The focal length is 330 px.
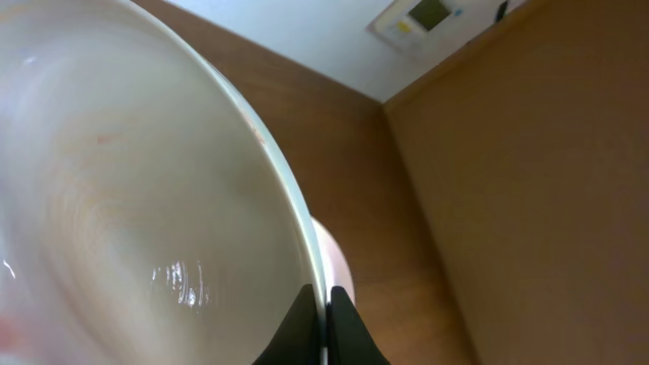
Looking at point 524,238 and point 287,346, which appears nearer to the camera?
point 287,346

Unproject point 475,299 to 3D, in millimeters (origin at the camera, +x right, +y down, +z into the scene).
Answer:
(299, 230, 637)

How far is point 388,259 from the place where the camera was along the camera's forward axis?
21.82 inches

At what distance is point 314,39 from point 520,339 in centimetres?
65.5

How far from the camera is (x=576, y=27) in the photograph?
56.6cm

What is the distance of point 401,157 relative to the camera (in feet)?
2.523

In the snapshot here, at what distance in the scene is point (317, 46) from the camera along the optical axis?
613 mm

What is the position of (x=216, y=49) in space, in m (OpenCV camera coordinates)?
(-0.159, -0.200, 0.496)

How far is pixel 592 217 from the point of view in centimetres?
53.3

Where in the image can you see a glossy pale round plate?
(121, 203)

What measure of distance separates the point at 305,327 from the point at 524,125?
673 millimetres

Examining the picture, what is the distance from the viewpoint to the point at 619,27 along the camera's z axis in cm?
52.9

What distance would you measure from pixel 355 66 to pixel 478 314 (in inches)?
21.72

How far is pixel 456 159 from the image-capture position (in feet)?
2.254

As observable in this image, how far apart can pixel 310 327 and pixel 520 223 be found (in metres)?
0.647

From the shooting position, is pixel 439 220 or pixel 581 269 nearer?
pixel 581 269

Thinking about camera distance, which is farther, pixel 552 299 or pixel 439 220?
pixel 439 220

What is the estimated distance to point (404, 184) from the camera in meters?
0.719
